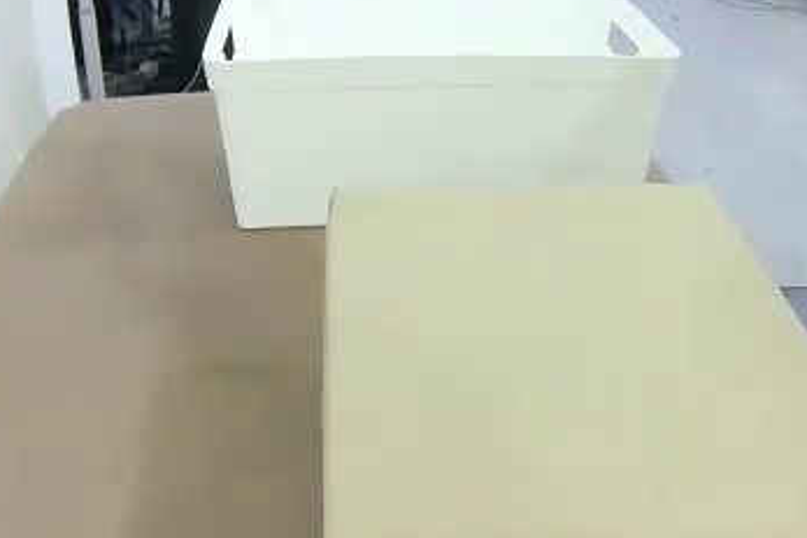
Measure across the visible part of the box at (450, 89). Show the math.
Physical size ≈ 33.1 cm
Endpoints: (219, 103), (672, 76)
Size in pixels = √((672 − 219)² + (103 − 76)²) = 454 px
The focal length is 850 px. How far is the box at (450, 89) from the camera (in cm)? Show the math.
Depth = focal length × physical size ÷ size in pixels = 850 × 33.1 ÷ 454 = 62.0 cm
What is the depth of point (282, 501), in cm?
43.6
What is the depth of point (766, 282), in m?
0.400
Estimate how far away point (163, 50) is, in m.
3.765
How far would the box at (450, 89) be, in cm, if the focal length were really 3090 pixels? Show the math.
Depth = focal length × physical size ÷ size in pixels = 3090 × 33.1 ÷ 454 = 225.3 cm
